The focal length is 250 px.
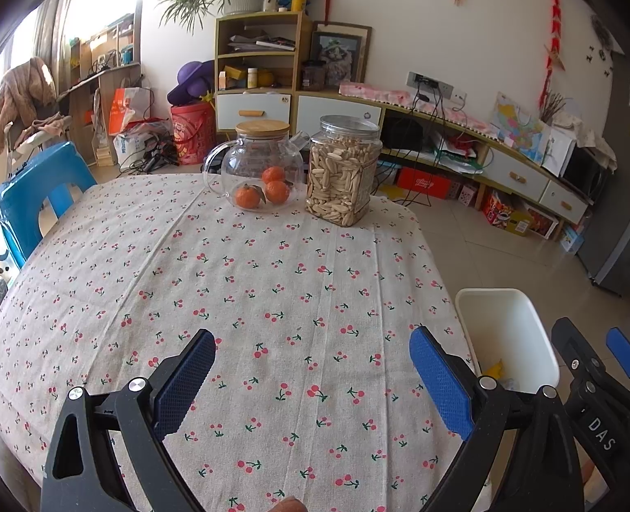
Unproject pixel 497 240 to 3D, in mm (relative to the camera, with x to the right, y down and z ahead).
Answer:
(895, -83, 997)

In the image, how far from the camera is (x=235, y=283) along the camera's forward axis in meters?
0.281

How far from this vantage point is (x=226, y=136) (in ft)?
3.995

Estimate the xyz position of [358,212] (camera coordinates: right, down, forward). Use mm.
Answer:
(67, -67, 379)

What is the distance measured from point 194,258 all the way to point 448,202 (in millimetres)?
1258

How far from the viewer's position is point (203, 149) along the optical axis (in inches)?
47.34

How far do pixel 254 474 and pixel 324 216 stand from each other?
0.343 m

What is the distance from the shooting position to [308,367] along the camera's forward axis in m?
0.217

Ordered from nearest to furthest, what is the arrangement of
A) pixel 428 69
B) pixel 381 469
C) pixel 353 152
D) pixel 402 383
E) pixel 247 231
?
pixel 381 469, pixel 402 383, pixel 353 152, pixel 247 231, pixel 428 69

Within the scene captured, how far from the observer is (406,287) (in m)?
0.302

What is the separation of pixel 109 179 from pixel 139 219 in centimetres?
133.1

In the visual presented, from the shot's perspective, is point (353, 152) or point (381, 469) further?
point (353, 152)

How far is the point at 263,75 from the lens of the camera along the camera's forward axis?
98.1 cm

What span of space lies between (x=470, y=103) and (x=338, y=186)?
1.283 meters

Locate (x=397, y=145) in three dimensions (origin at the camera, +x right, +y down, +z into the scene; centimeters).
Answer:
(38.2, -51.4, 104.4)

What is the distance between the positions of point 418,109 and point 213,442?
4.042 ft

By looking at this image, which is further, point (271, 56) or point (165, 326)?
point (271, 56)

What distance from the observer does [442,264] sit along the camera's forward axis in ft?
2.710

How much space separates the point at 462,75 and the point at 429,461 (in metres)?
1.542

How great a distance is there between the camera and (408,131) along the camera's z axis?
39.48 inches

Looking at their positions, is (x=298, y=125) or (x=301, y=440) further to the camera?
(x=298, y=125)

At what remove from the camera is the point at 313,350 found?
0.755ft

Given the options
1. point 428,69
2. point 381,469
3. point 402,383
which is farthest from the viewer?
point 428,69
